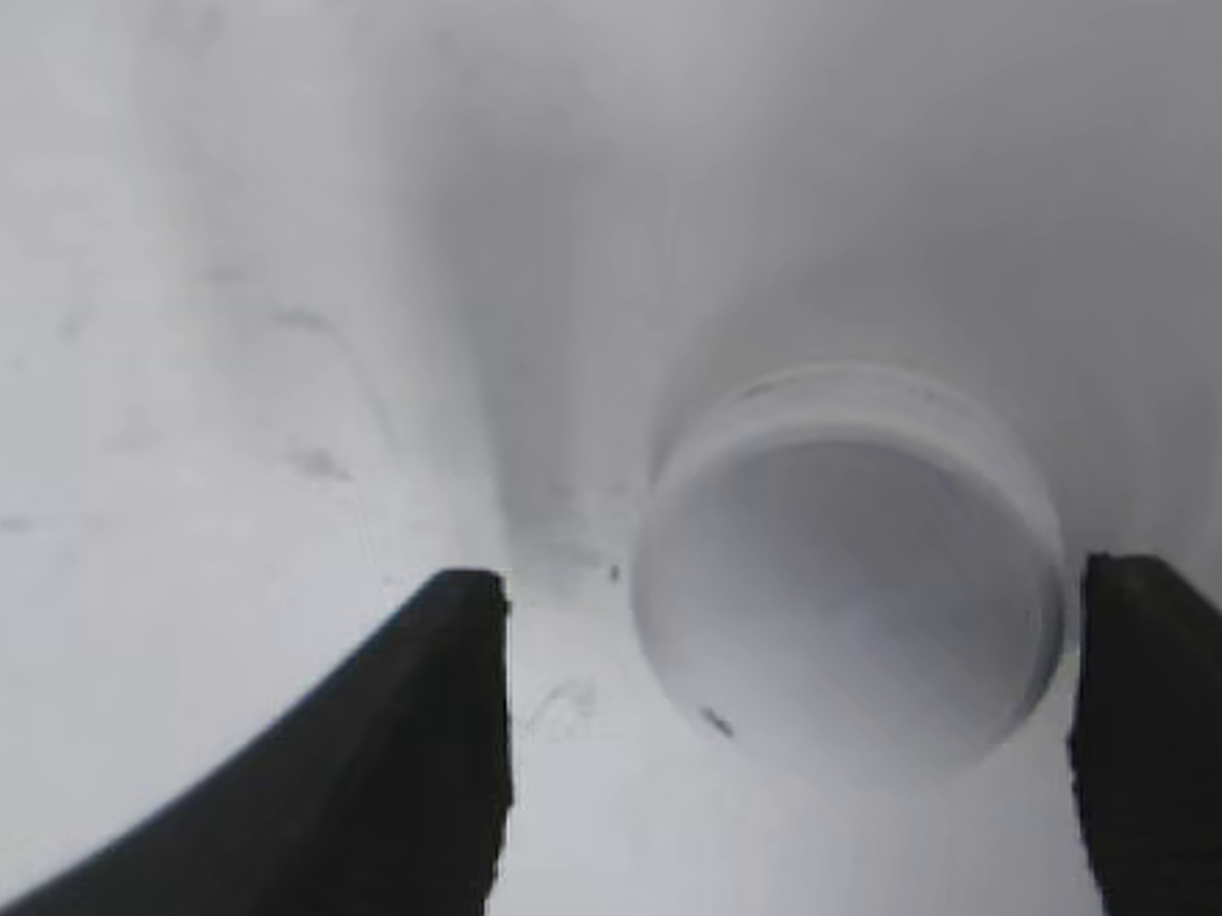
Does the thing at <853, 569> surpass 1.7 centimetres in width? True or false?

true

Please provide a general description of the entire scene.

A round, whitish object with a smooth face and a pale rim is seen close up against a white surface marked by dark scuffs. Two dark gripper fingers extend into view from the lower part of the image, and soft grey shadows fall across the upper part.

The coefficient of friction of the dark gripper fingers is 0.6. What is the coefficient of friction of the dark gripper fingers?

The coefficient of friction of the dark gripper fingers is 0.6.

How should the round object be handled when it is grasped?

Grip its sides gently and evenly.

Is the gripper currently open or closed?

The gripper is open.

